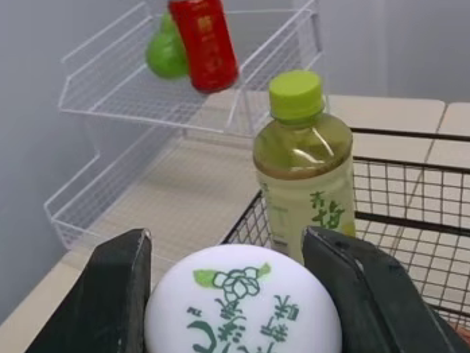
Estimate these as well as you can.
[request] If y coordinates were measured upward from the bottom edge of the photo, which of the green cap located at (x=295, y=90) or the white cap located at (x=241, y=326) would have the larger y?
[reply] The green cap
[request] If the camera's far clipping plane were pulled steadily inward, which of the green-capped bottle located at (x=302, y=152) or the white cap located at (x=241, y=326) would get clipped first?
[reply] The green-capped bottle
